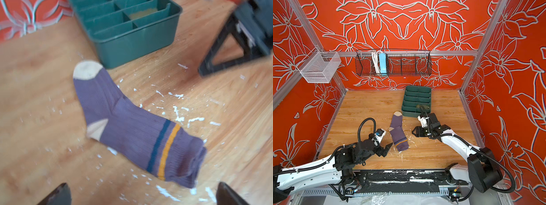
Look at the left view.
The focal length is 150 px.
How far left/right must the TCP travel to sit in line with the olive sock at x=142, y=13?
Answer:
Right 1.0 cm
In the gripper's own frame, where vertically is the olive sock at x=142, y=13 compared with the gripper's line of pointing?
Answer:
Up 11.4 cm
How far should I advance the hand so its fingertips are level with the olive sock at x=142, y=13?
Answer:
41.7 cm
